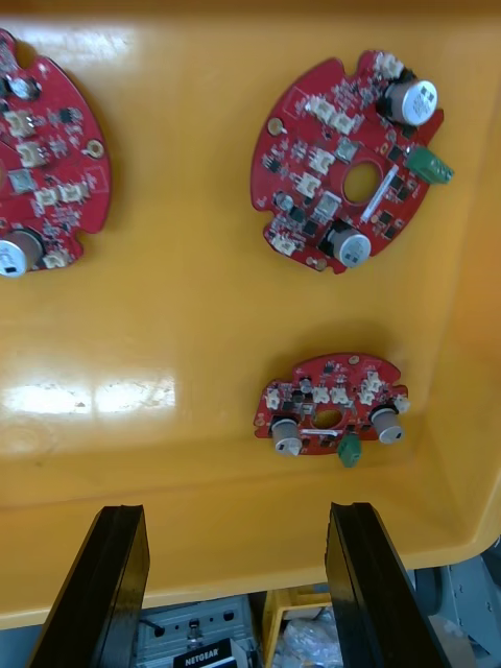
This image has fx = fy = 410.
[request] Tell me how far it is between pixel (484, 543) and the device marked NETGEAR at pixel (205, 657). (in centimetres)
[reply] 174.2
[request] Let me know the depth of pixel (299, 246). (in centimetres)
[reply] 19.3
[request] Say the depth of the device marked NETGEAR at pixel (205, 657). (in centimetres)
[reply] 153.3
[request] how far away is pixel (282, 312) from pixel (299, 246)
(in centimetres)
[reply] 4.2
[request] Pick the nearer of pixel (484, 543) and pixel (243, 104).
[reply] pixel (243, 104)
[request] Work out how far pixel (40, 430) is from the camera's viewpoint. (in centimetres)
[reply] 23.9
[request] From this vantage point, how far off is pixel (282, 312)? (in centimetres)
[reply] 22.3
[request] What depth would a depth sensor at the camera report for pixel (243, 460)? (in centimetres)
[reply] 27.1
